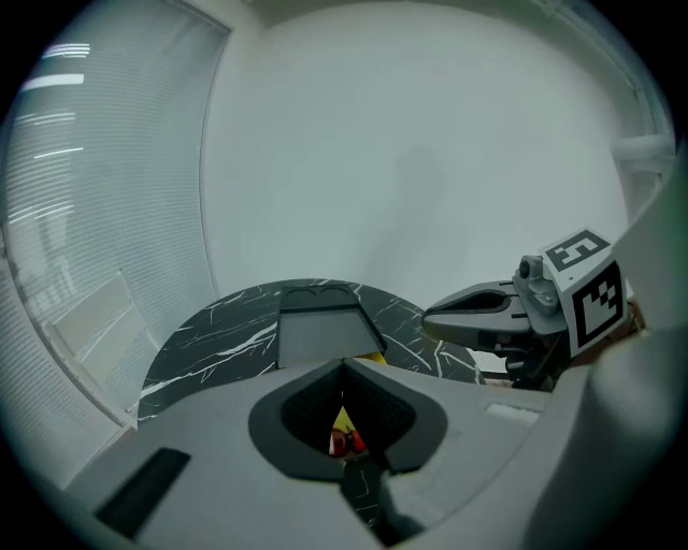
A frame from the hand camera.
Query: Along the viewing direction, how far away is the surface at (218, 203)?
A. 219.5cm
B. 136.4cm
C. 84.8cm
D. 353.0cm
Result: C
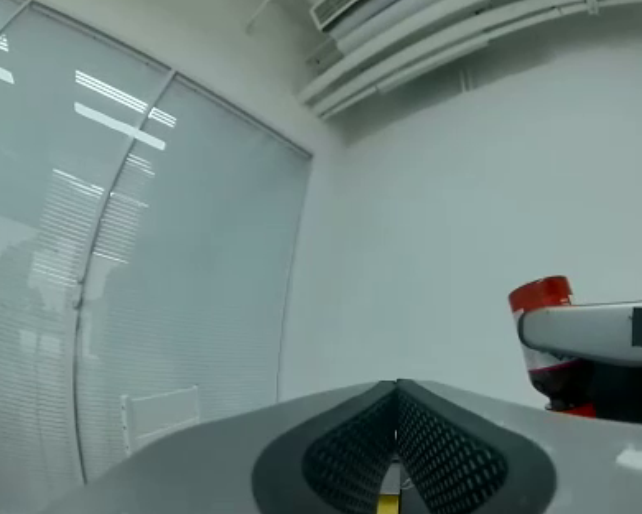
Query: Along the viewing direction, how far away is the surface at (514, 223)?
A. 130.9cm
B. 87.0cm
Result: B
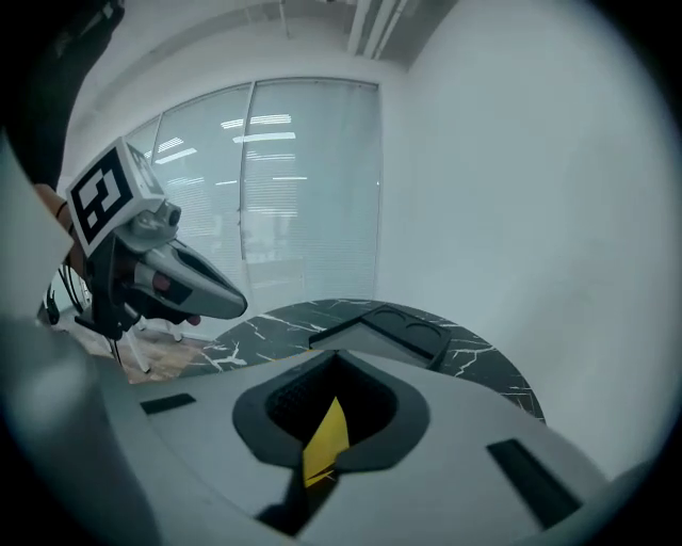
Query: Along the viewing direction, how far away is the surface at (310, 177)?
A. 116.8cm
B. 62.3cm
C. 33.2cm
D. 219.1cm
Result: A
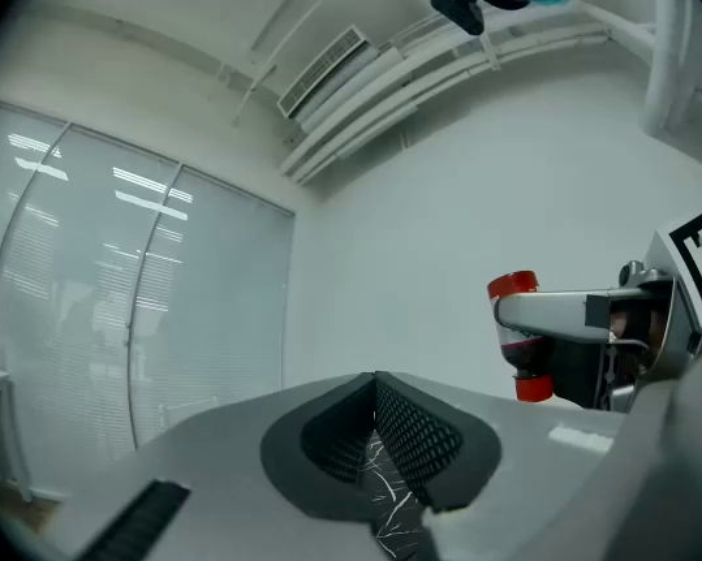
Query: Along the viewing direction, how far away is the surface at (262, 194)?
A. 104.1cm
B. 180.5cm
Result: B
